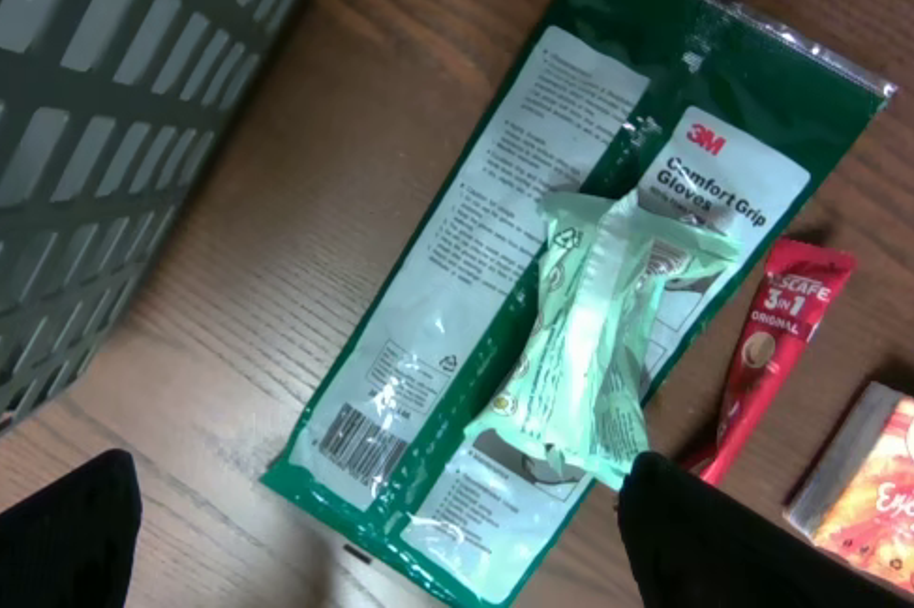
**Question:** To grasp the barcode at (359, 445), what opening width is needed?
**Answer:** 3.5 cm

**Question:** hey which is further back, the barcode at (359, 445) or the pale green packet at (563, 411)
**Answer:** The barcode

